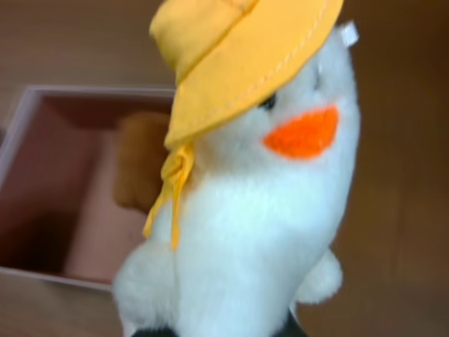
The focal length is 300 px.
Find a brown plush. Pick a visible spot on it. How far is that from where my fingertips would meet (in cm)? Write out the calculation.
Where the fingertips would meet: at (227, 278), depth ~ 9.5 cm
Brown plush: at (142, 153), depth ~ 29.6 cm
Ahead = object depth - fingertip depth = 29.6 - 9.5 = 20.1 cm
Right of the fingertips ~ -8.3 cm
Down from the fingertips ~ -4.9 cm
Distance = sqrt(ahead**2 + right**2 + down**2) = sqrt(20.1**2 + (-8.3)**2 + (-4.9)**2) = 22.3 cm
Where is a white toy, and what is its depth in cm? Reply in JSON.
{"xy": [248, 263], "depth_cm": 7.2}
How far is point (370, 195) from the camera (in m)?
0.34
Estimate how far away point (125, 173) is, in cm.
29.2
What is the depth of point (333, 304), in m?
0.30
